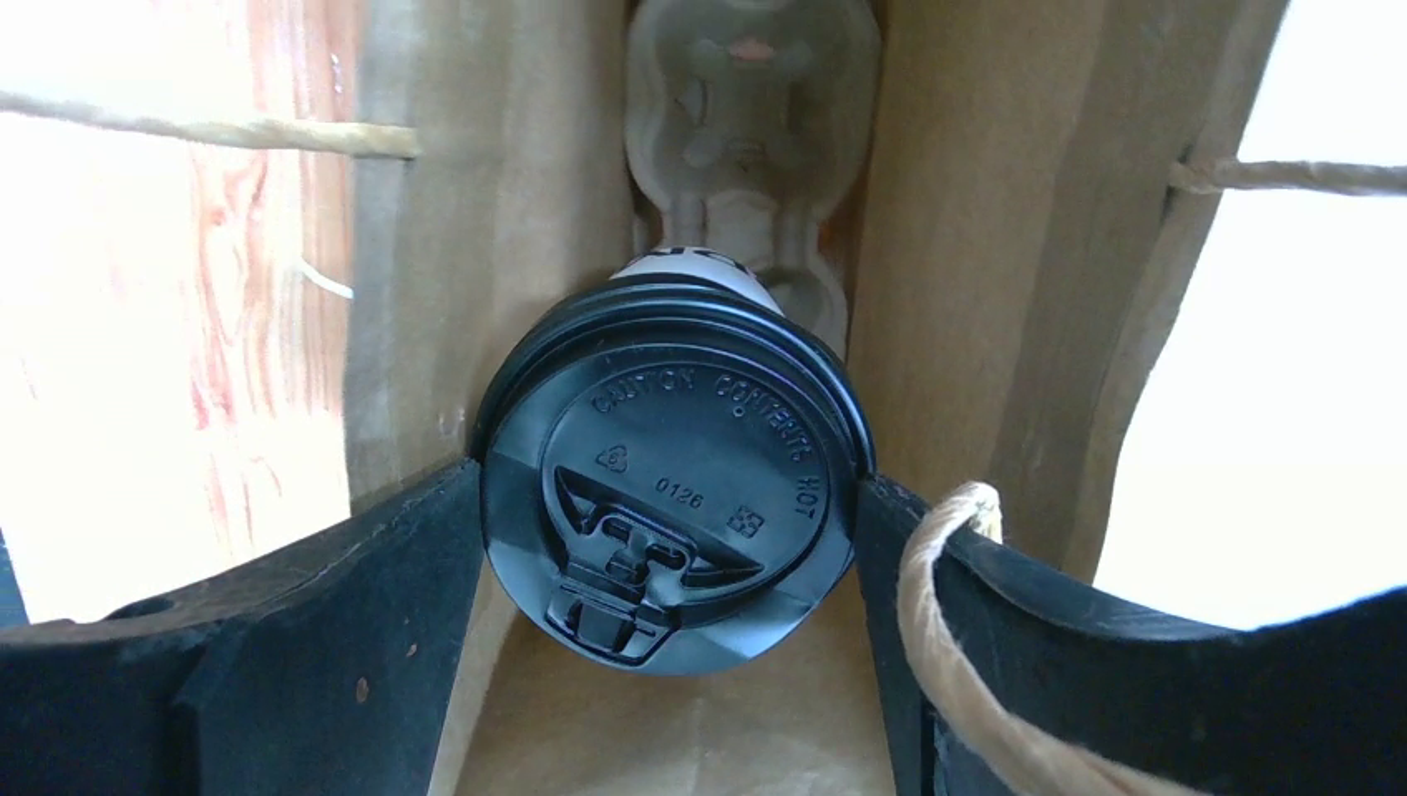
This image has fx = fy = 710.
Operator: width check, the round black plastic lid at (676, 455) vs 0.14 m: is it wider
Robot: no
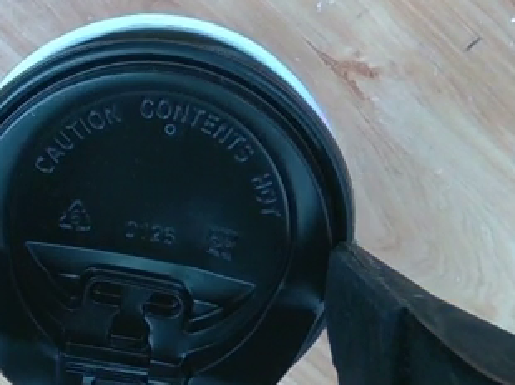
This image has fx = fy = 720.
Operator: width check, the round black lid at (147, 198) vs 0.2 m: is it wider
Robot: no
